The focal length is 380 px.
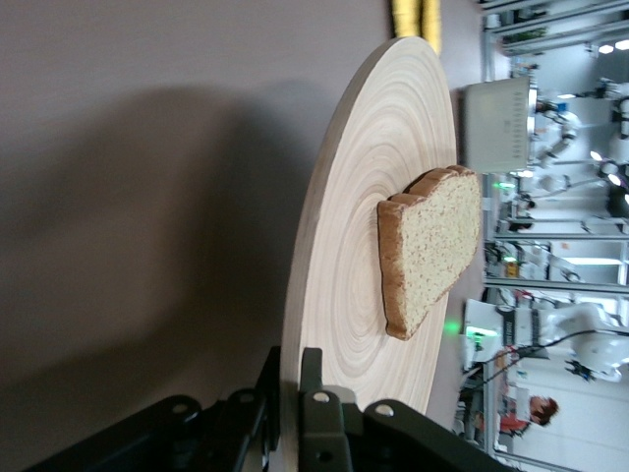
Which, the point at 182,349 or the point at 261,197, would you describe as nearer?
the point at 182,349

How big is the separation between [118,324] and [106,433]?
0.075 m

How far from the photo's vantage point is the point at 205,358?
0.210 meters

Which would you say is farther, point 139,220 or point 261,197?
point 261,197

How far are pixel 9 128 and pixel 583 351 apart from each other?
1.240 meters

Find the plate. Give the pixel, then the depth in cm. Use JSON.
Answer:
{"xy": [354, 245], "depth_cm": 23.0}

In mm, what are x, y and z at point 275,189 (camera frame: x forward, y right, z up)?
(272, -30, 36)

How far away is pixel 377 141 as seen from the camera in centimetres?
22.2

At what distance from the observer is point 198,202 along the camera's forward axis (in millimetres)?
206

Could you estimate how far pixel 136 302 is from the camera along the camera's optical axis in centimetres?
17.3

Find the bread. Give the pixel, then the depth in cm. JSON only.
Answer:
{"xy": [432, 245], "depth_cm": 29.5}

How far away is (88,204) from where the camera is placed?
0.510ft

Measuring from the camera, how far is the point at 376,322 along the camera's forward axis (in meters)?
0.280

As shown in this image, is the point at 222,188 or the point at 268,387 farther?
the point at 222,188

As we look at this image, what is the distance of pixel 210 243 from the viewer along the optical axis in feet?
0.703

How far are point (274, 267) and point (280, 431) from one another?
0.484 feet

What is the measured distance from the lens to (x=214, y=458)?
8.5cm

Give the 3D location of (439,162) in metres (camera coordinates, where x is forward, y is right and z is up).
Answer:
(0.319, 0.103, 0.065)

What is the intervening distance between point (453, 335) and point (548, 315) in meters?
0.322
